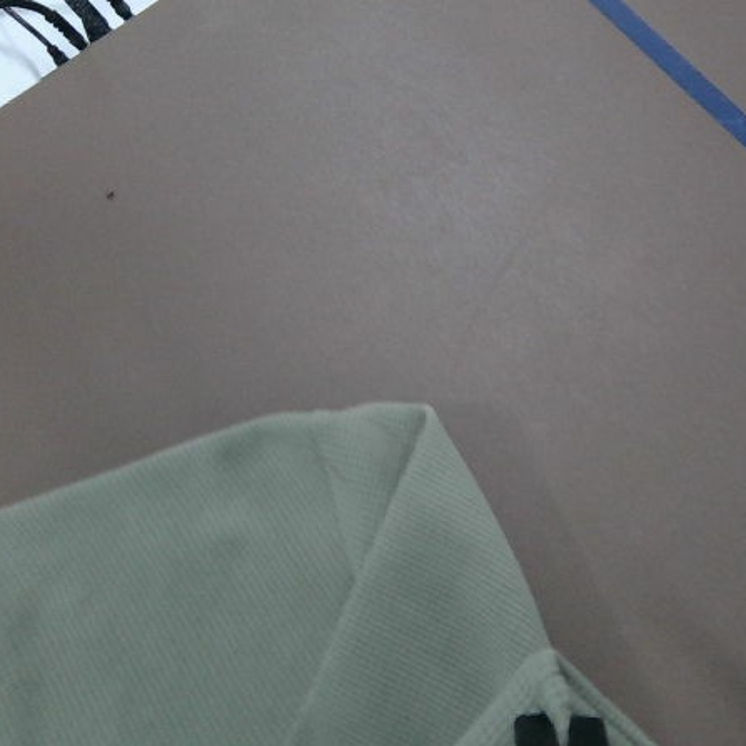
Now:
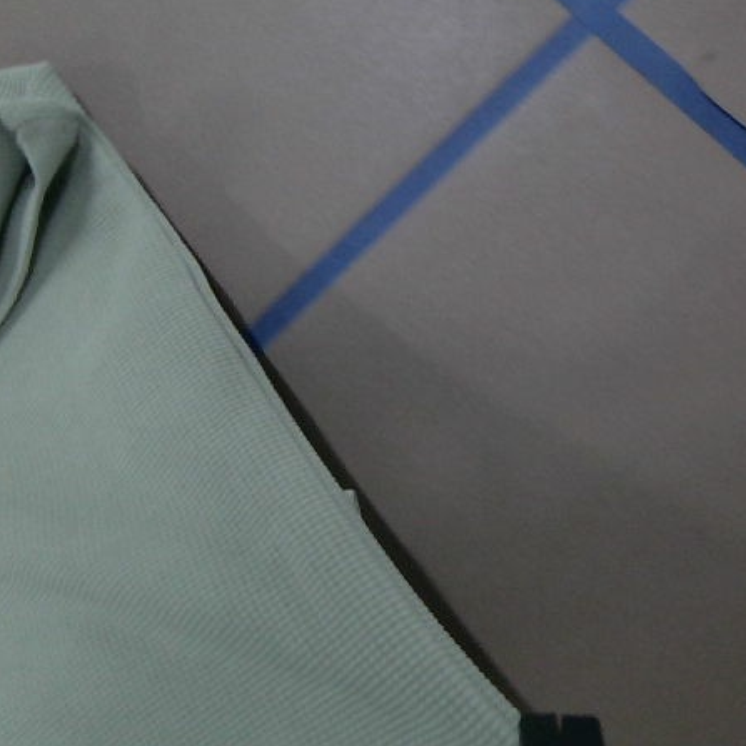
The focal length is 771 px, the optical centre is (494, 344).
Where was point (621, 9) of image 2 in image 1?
out of view
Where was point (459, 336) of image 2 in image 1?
out of view
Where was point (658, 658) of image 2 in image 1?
out of view
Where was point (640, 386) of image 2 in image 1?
out of view
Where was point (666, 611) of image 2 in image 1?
out of view
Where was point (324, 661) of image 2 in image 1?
out of view
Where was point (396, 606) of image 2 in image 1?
out of view
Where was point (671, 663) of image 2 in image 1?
out of view
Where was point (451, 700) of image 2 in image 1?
out of view
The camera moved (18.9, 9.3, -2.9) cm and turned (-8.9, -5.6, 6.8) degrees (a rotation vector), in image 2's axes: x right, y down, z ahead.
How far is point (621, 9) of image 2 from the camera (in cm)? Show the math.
Same point in image 1: out of view, so can't triangulate
Depth by eye: about 24.1 cm
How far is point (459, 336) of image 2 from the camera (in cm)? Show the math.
Same point in image 1: out of view, so can't triangulate
Depth by eye: about 23.5 cm
